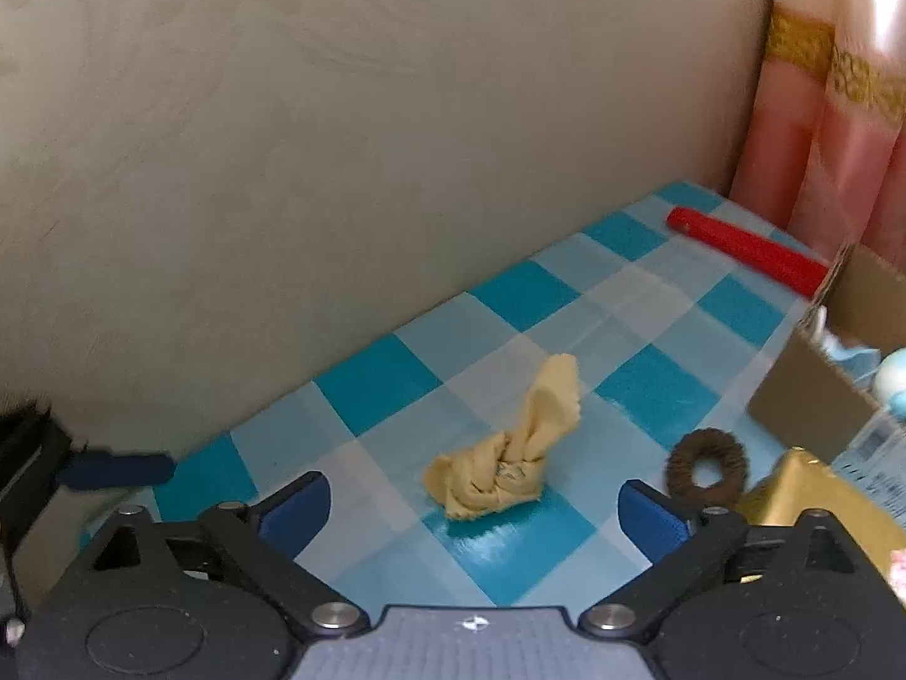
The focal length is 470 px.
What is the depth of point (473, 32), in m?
0.18
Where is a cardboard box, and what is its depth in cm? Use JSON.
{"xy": [805, 401], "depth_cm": 18.9}
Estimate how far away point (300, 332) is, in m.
0.23
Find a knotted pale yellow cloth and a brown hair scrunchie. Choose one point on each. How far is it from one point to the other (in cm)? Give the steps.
Knotted pale yellow cloth: at (496, 475), depth ≈ 19.3 cm
Brown hair scrunchie: at (711, 444), depth ≈ 20.5 cm
Difference in the image plane ≈ 10.7 cm
Depth difference = 20.5 − 19.3 = 1.2 cm
Straight-line distance = √(difference in the image plane² + depth difference²) = √(10.7² + 1.2²) = 10.8 cm
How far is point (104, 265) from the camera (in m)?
0.14
